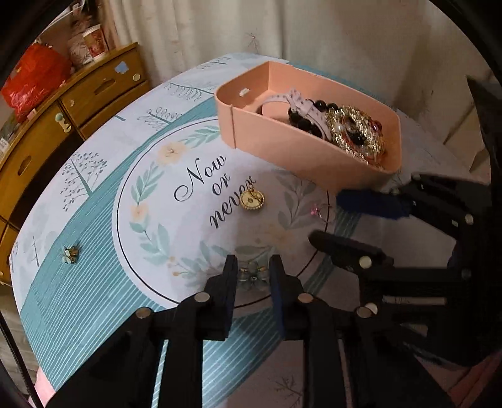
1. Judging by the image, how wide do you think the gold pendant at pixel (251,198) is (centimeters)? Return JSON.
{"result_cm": 1.9}
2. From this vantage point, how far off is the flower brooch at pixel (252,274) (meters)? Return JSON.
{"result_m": 0.126}
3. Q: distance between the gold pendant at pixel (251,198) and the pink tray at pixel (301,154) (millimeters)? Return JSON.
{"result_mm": 52}
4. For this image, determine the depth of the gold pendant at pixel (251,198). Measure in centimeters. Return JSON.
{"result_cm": 15.3}
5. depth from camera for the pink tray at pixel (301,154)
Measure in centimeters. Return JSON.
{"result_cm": 14.2}
